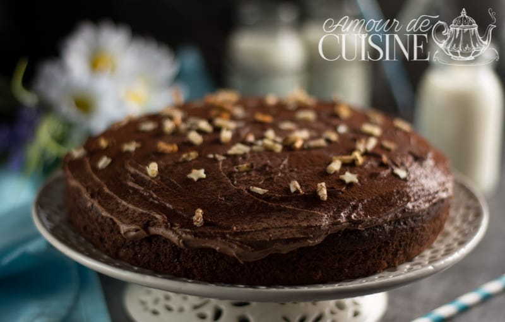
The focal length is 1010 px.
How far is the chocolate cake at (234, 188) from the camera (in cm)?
51.7
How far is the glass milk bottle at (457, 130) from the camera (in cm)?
72.0
